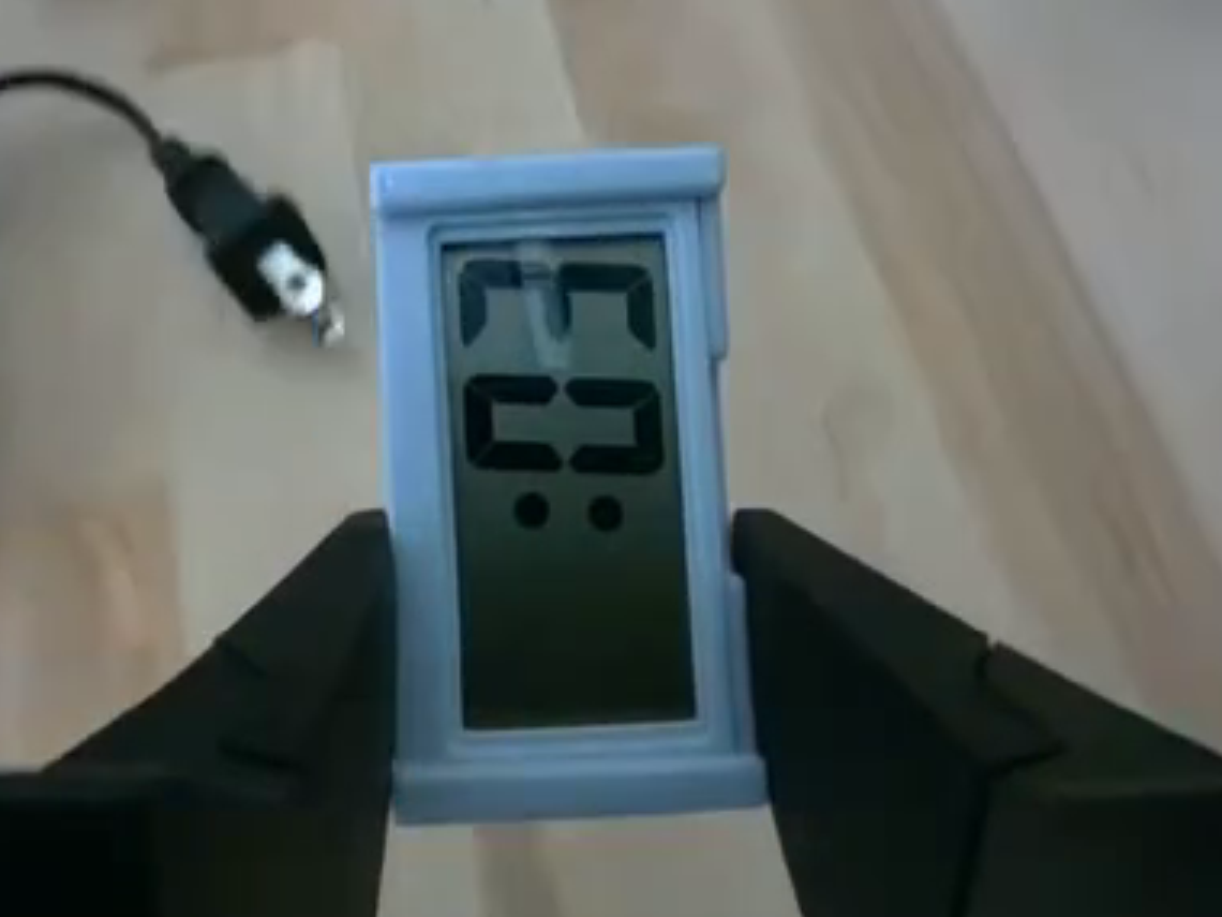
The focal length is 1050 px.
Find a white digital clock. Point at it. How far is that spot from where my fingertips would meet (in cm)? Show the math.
Where the fingertips would meet: at (579, 553), depth ≈ 11.0 cm
White digital clock: at (554, 339), depth ≈ 9.8 cm
Ahead = object depth − fingertip depth = 9.8 − 11.0 = -1.2 cm
Right of the fingertips ≈ -0.3 cm
Down from the fingertips ≈ -2.2 cm
Total distance = √(ahead² + right² + down²) = √((-1.2)² + (-0.3)² + (-2.2)²) = 2.5 cm
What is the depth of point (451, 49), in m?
0.219
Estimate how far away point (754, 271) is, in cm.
19.0
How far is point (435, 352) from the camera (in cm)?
9.6
